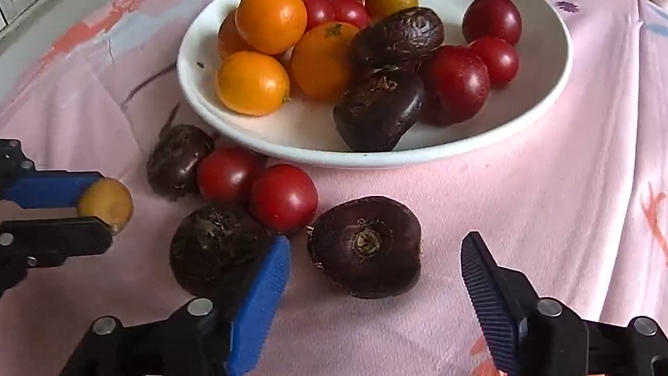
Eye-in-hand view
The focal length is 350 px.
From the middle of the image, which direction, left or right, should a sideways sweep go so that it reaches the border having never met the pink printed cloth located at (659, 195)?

Left

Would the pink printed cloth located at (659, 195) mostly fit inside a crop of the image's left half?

No

